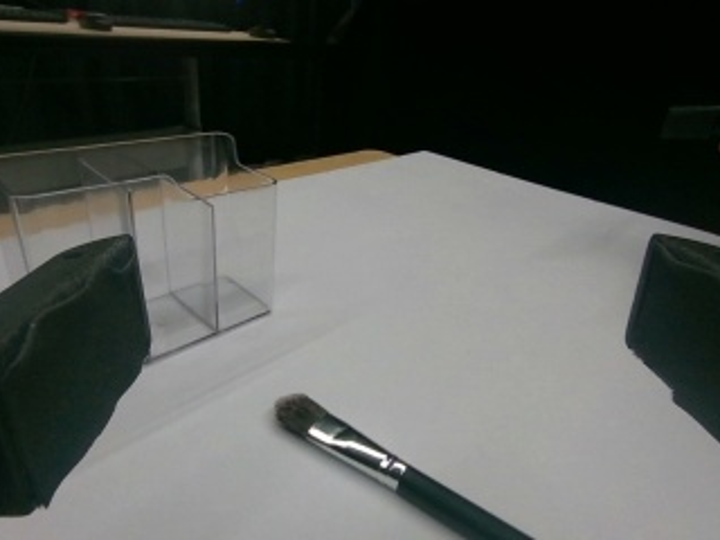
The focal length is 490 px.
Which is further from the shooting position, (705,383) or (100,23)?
(100,23)

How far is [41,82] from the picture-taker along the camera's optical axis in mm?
1577

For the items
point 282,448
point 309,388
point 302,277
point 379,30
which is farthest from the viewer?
point 379,30

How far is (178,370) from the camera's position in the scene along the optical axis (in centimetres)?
25.3

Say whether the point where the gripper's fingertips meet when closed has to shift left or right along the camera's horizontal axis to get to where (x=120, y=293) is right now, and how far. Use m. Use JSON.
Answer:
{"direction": "left", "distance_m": 0.042}

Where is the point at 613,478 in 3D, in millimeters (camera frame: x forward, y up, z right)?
(220, -94, 114)

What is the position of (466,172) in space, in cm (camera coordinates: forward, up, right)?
(65.6, 13.1, 14.3)

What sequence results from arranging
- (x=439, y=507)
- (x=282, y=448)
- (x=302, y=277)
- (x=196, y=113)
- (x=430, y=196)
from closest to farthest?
(x=439, y=507) → (x=282, y=448) → (x=302, y=277) → (x=430, y=196) → (x=196, y=113)

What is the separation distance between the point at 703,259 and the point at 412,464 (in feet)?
0.548

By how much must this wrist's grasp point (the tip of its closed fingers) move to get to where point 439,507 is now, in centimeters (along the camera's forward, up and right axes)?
(7.8, -9.1, 2.3)

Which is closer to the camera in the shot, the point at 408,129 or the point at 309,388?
the point at 309,388

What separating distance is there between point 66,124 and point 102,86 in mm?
184

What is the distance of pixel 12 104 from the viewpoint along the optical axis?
1.555 m

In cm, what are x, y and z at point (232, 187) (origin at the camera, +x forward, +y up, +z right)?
(29.1, 4.9, -7.6)

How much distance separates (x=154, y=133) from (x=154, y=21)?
40.4 centimetres

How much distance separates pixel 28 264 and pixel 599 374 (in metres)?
0.298

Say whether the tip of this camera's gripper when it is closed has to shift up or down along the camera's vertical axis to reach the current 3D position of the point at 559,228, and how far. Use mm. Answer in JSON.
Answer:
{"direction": "up", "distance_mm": 44}

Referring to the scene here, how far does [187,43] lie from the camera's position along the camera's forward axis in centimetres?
115.9

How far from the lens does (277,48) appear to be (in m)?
1.359

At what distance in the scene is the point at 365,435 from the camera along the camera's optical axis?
22.8 cm

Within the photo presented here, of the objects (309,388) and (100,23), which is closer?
(309,388)

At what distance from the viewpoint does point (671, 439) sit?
0.246 meters

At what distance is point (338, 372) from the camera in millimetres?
266

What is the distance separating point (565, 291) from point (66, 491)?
0.340m

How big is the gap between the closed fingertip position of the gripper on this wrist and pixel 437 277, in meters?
0.269

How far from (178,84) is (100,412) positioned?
79.93 inches

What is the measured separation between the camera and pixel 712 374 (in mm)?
73
